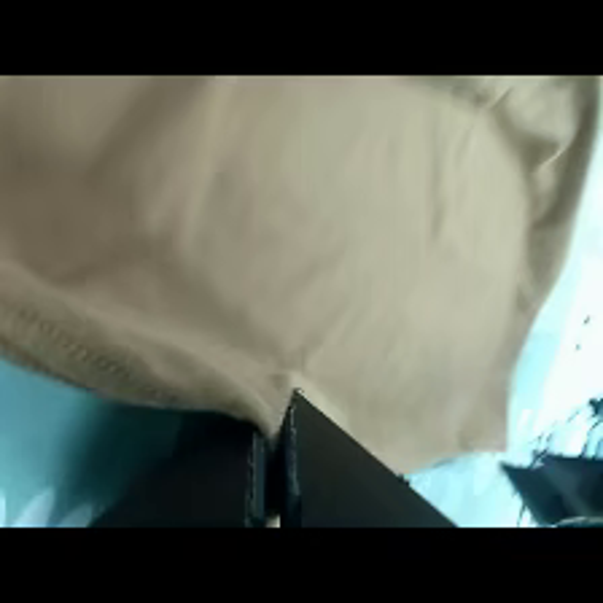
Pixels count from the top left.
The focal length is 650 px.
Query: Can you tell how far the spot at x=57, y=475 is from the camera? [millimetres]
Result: It's 228 millimetres away.
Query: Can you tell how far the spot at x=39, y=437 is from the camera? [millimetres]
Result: It's 217 millimetres away.
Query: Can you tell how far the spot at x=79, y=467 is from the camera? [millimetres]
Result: It's 234 millimetres away.
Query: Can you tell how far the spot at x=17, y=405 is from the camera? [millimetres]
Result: It's 206 millimetres away.
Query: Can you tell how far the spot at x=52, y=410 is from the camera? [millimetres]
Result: It's 218 millimetres away.
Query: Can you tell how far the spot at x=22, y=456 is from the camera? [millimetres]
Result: It's 214 millimetres away.
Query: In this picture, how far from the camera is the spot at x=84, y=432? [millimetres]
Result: 232 millimetres or so.
